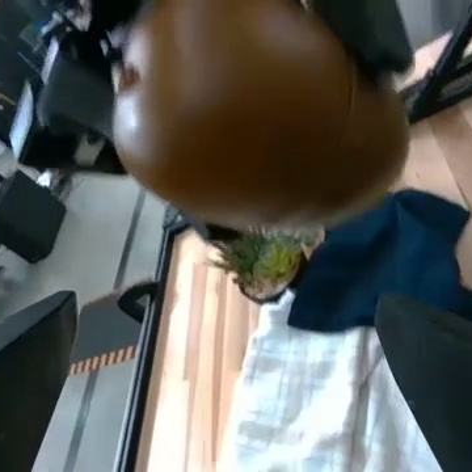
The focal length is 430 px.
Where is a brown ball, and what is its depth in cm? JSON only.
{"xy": [261, 135], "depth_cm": 7.3}
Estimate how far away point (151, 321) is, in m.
0.76
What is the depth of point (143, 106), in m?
0.07
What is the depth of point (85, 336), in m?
2.64
